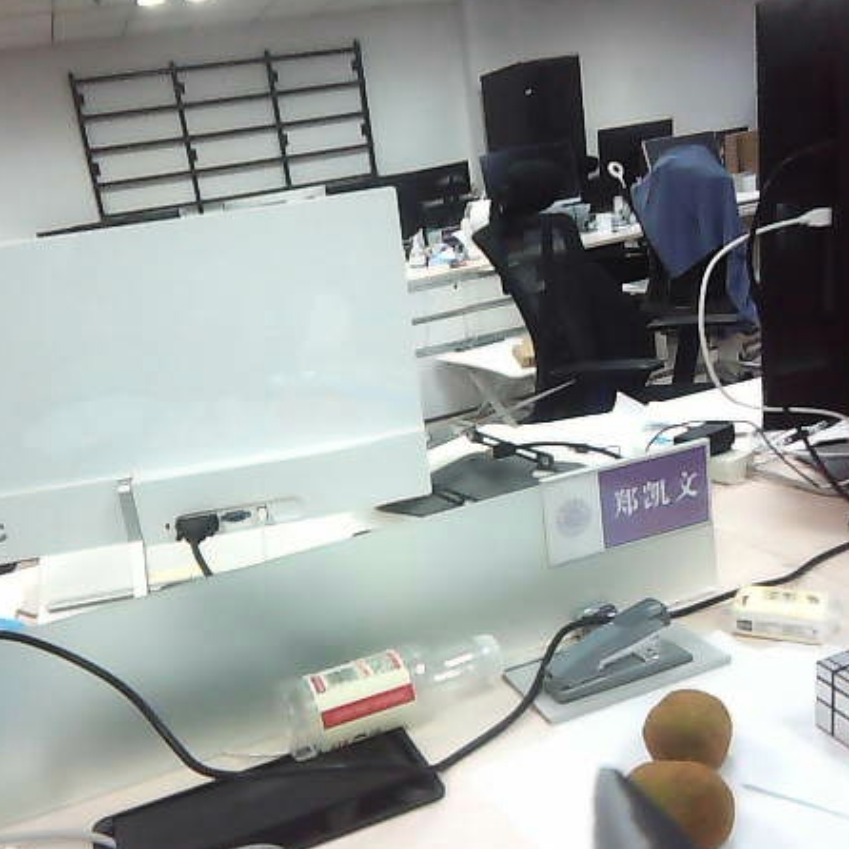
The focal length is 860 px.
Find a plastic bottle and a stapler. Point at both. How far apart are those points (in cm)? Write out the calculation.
Plastic bottle: pixel (394, 688), depth ≈ 72.6 cm
Stapler: pixel (623, 651), depth ≈ 76.0 cm
Offset across the image ≈ 20.4 cm
Depth offset = 76.0 − 72.6 = 3.4 cm
Total distance = √(offset across the image² + depth offset²) = √(20.4² + 3.4²) = 20.7 cm
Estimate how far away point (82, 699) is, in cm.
71.6
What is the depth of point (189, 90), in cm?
659.8
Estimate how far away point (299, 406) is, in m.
0.87
